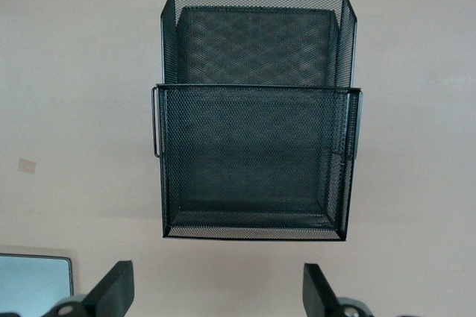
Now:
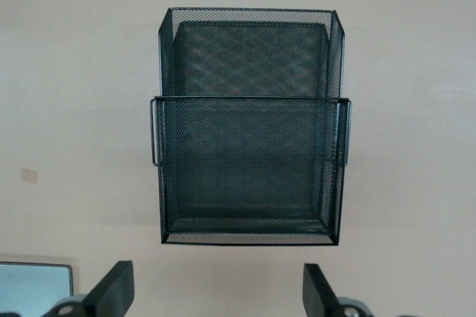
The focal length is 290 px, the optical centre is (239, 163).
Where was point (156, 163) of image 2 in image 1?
[158, 154]
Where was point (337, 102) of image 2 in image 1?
[347, 92]
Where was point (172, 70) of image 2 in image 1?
[175, 57]
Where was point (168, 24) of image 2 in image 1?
[171, 8]
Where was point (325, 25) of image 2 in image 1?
[335, 12]
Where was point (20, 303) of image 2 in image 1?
[19, 295]
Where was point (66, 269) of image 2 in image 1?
[66, 261]
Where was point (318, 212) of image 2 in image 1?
[324, 206]
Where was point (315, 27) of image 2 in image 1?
[323, 14]
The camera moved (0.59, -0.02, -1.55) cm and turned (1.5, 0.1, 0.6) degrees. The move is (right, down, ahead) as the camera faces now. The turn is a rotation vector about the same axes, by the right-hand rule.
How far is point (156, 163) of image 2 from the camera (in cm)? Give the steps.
Match in image 1: (158, 154)
Lens distortion: small
Without the rotation = (158, 154) rotated by (-1.5, -0.1, -0.6) degrees = (157, 162)
Parallax in x = 157 − 156 = 1 px, too small to triangulate
Depth by eye ≈ 40.8 cm
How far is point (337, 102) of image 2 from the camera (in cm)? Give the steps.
Match in image 1: (347, 92)
Lens distortion: small
Without the rotation = (347, 92) rotated by (-1.5, -0.1, -0.6) degrees = (345, 99)
Parallax in x = 345 − 337 = 8 px, too small to triangulate
Depth by eye ≈ 38.3 cm
